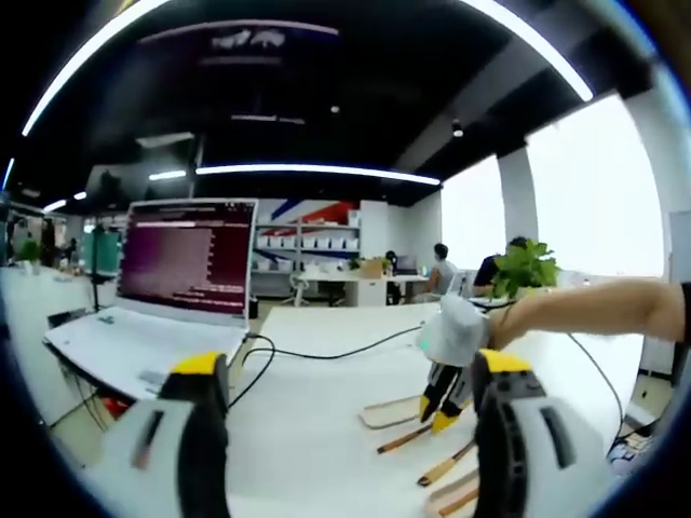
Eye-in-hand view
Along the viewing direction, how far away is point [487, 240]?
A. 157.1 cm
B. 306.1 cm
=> B. 306.1 cm
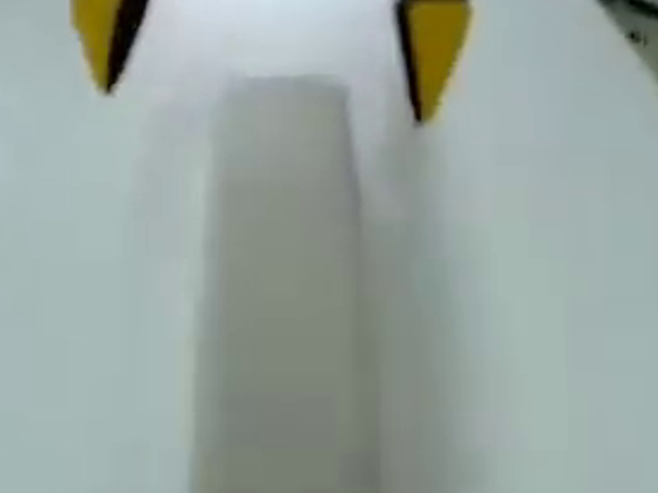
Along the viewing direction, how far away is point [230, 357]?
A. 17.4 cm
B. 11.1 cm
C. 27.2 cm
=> A. 17.4 cm
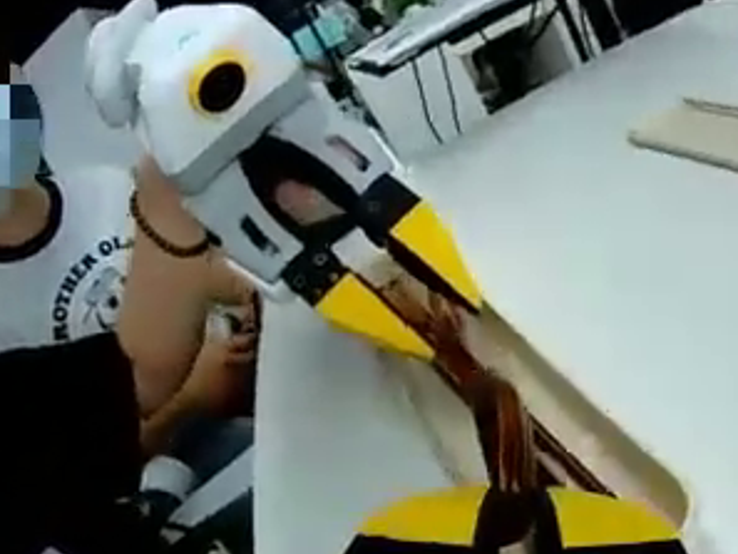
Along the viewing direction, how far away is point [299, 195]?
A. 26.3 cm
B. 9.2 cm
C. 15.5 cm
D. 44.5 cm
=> A. 26.3 cm
